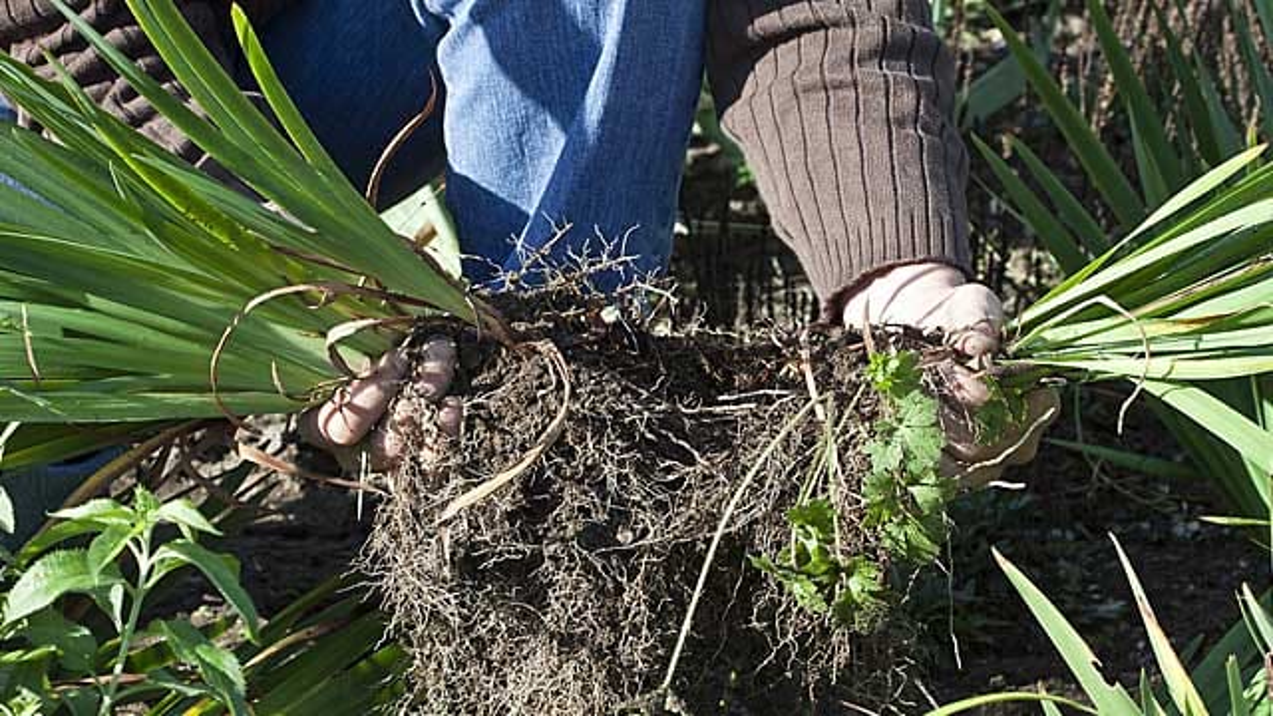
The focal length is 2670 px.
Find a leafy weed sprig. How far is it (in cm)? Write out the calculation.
Location: (886, 502)
Edge pixels: (824, 613), (917, 355)
Size in pixels = sqrt((917 - 824)**2 + (613 - 355)**2) = 274 px
Physical size ~ 16.6 cm
Depth = focal length * physical size / size in pixels = 2670 * 16.6 / 274 = 161.8 cm
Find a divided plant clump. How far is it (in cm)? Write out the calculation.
Location: (655, 510)
Edge pixels: (361, 565), (949, 482)
Size in pixels = sqrt((949 - 361)**2 + (565 - 482)**2) = 594 px
Physical size ~ 36.7 cm
Depth = focal length * physical size / size in pixels = 2670 * 36.7 / 594 = 165.0 cm
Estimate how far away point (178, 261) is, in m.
1.616
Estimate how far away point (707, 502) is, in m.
1.637
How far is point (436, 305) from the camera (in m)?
1.655
